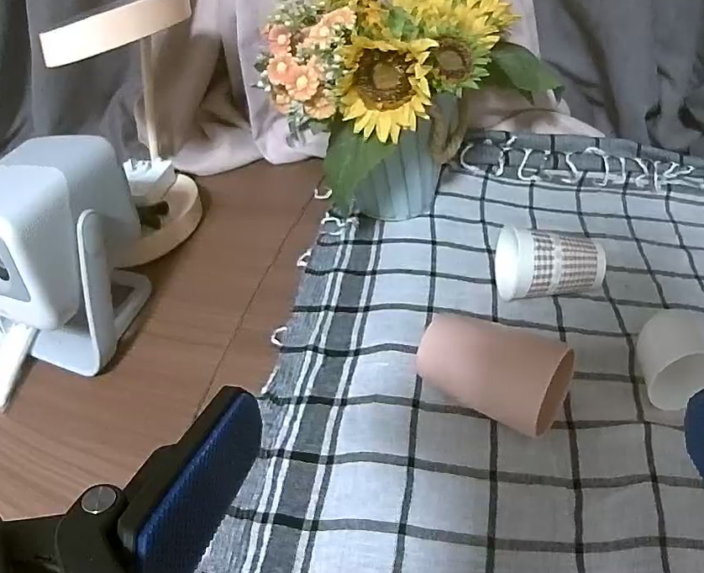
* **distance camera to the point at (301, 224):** 0.615 m
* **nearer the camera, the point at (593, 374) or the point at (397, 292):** the point at (593, 374)
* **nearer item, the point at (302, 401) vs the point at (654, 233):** the point at (302, 401)
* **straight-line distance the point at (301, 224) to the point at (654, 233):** 0.423 m
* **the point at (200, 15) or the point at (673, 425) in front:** the point at (673, 425)
